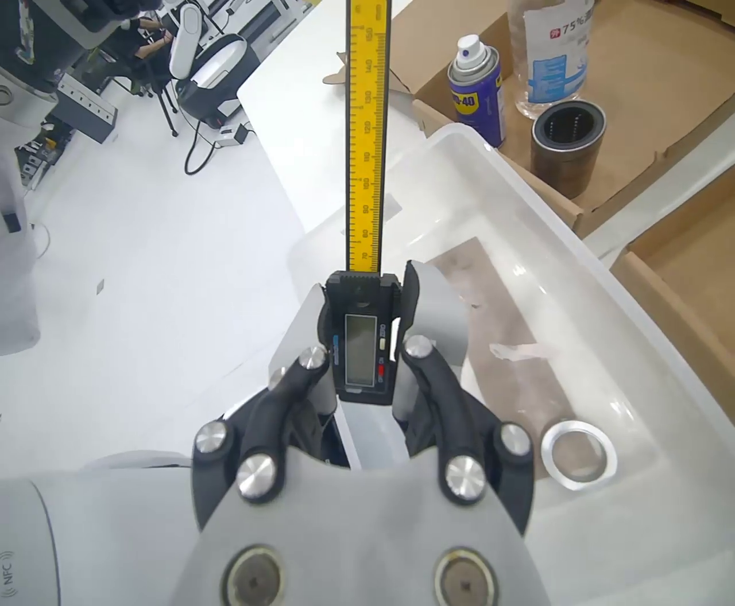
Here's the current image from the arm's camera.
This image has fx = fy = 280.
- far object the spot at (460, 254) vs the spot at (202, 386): spot at (202, 386)
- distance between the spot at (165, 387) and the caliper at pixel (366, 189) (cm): 190.9
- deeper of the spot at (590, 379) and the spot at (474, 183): spot at (474, 183)
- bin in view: yes
